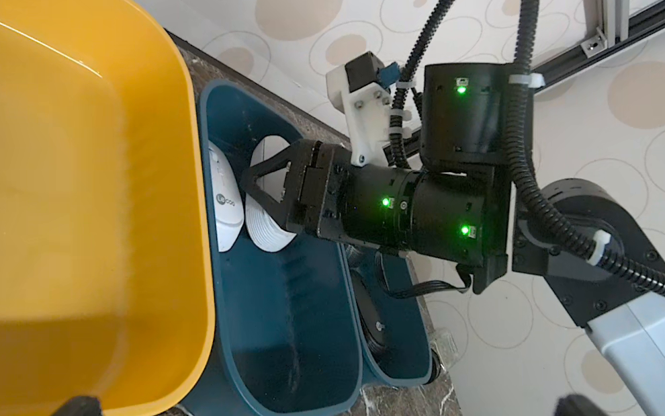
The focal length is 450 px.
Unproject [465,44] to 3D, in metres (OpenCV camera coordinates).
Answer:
(0.197, -0.230, 0.654)

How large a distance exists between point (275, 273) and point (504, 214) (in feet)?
0.74

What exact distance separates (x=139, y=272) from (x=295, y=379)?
0.573 feet

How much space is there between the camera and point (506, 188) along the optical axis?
0.932 ft

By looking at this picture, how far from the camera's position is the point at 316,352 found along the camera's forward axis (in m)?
0.41

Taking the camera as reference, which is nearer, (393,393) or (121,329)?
(121,329)

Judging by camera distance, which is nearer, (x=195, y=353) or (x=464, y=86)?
(x=195, y=353)

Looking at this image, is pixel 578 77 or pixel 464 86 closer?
pixel 464 86

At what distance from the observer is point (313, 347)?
41.6 centimetres

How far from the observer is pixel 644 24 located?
69.4cm

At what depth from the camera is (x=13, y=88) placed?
0.27m

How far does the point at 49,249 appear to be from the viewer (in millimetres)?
257

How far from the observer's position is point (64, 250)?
0.872 feet

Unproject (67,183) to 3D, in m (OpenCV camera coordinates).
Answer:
(-0.168, -0.015, 0.280)

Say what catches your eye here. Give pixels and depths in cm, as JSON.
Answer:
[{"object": "white mouse", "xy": [267, 239], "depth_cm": 39.9}, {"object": "teal bin", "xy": [291, 389], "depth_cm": 39.2}]

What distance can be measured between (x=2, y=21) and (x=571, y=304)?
38.8 cm

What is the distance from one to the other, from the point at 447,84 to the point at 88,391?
0.26 metres

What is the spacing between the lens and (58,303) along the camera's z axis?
0.25 metres
